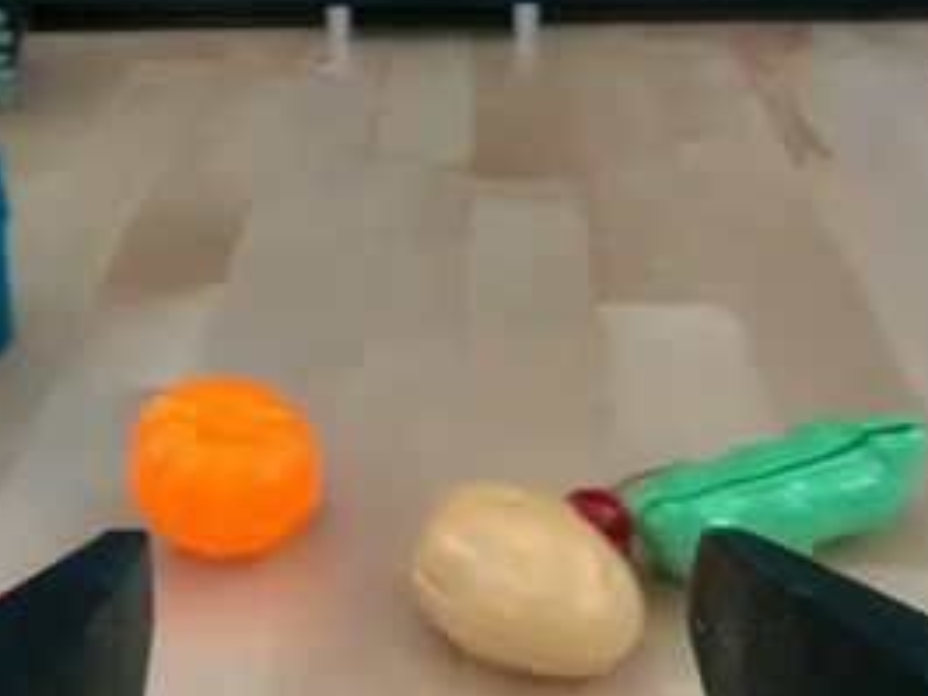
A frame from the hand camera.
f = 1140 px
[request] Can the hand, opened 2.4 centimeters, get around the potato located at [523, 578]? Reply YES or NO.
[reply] NO
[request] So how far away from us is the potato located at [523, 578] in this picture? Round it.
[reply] 26 centimeters
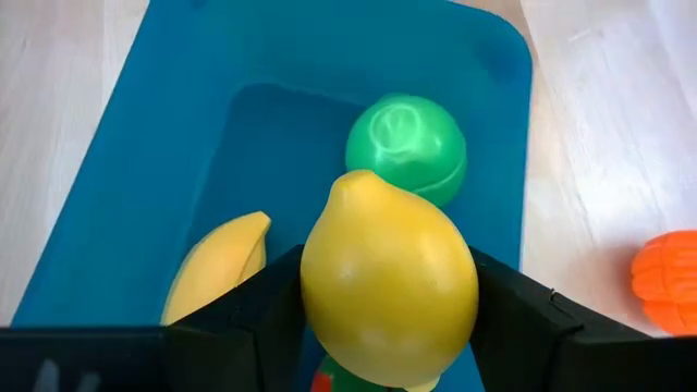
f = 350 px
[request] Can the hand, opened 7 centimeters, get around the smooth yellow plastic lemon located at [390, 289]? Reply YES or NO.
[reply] YES
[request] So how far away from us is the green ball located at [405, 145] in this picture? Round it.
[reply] 13 centimeters
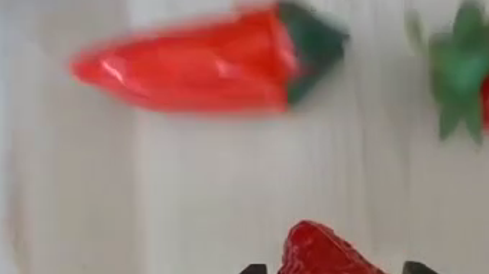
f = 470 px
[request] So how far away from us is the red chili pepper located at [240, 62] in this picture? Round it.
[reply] 12 centimeters
